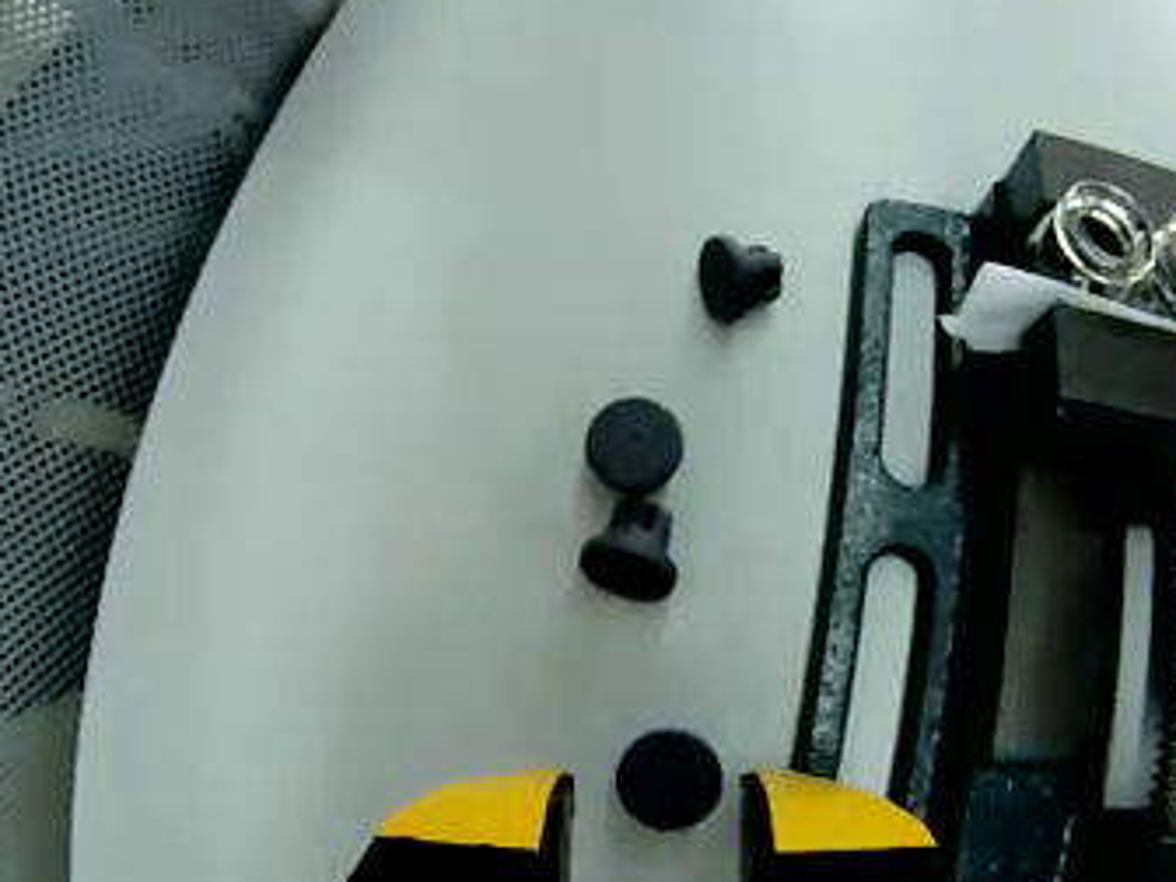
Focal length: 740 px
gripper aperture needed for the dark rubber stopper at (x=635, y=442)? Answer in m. approximately 0.018 m
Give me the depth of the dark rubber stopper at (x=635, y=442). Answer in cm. approximately 14.0 cm
